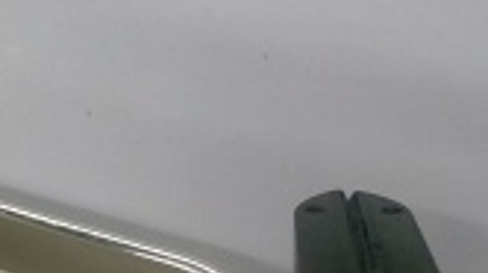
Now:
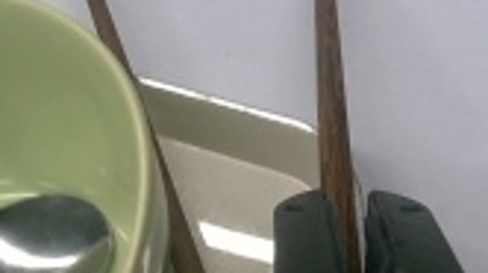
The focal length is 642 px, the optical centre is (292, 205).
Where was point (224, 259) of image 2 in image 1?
out of view
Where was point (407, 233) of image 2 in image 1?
on the gripper
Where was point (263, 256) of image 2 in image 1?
out of view
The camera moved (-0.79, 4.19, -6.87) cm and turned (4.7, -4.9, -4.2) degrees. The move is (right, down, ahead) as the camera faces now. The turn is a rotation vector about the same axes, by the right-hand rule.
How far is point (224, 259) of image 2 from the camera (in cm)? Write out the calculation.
In image 1: out of view, so can't triangulate
Estimated depth ≈ 17.9 cm
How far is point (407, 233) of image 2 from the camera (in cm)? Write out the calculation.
In image 1: it moves with the camera, so can't triangulate
Estimated depth ≈ 9.3 cm
